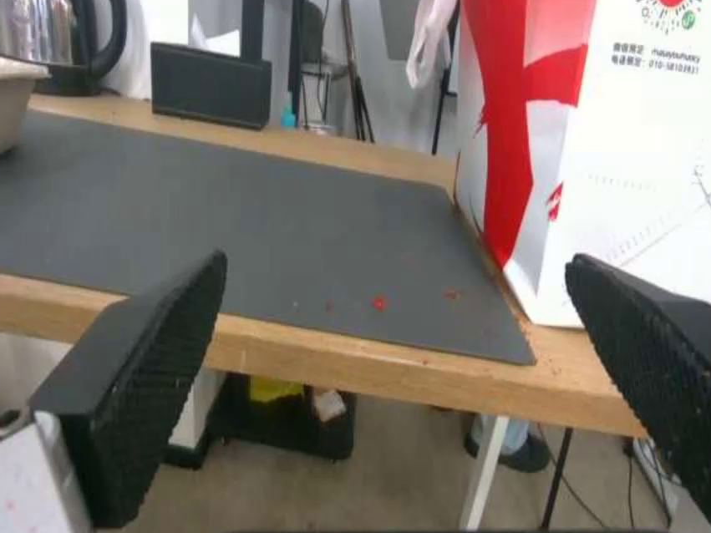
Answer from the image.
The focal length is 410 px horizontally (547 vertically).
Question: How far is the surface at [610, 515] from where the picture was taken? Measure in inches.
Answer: 53.4 in

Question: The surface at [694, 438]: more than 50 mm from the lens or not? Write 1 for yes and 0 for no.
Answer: 1

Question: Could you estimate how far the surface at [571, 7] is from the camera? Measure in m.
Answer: 0.274 m

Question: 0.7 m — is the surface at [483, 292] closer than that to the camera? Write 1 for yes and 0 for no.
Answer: 1

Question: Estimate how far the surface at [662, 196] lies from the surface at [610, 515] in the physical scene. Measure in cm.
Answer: 142.3 cm

